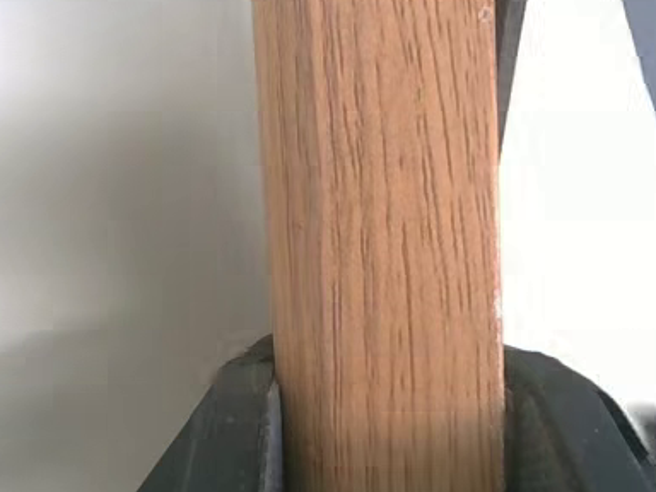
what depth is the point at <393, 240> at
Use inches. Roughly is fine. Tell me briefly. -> From where the picture was taken, the point at <393, 240> is about 3 in away.
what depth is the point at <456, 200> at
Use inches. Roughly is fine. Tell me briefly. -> In this image, the depth of the point at <456, 200> is roughly 3 in.
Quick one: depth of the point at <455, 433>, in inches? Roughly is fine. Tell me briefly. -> From the lens, the point at <455, 433> is about 3 in away.
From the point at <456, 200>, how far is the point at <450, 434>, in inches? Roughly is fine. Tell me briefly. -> Straight-line distance, the point at <456, 200> to the point at <450, 434>: 1 in.
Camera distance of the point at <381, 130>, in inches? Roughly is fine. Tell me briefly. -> Measured from the camera, the point at <381, 130> is 3 in away.
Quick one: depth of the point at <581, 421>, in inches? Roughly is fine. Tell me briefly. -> Seen from the camera, the point at <581, 421> lies at a depth of 3 in.
